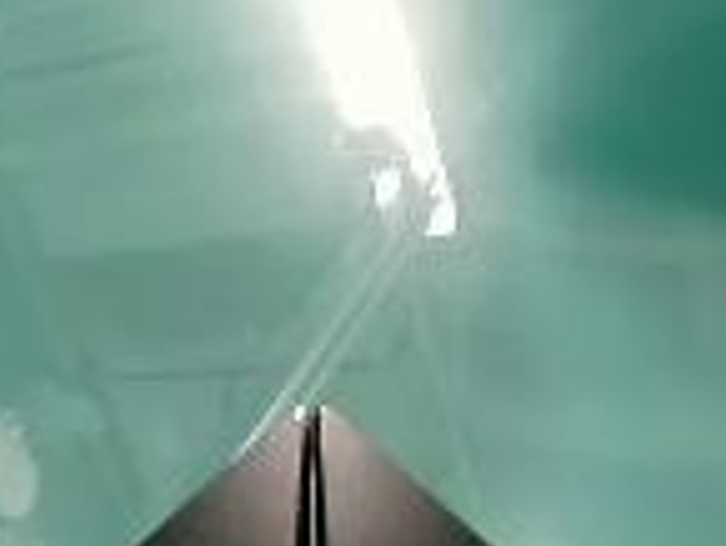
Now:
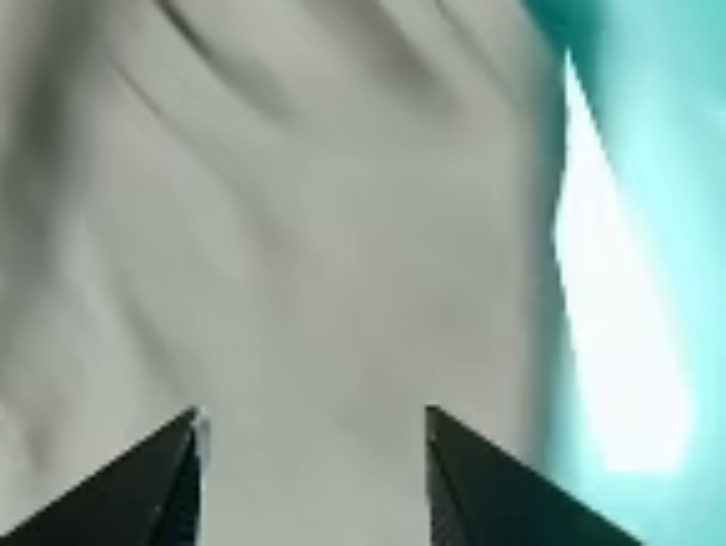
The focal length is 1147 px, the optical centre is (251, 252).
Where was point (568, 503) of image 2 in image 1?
on the gripper
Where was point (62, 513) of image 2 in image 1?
on the gripper
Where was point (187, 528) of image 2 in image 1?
on the gripper
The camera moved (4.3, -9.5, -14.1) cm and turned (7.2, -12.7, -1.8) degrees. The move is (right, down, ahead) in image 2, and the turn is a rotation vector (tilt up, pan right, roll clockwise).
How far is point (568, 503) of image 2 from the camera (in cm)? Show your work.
In image 1: it moves with the camera, so can't triangulate
Estimated depth ≈ 12.8 cm
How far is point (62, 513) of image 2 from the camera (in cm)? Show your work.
In image 1: it moves with the camera, so can't triangulate
Estimated depth ≈ 12.8 cm
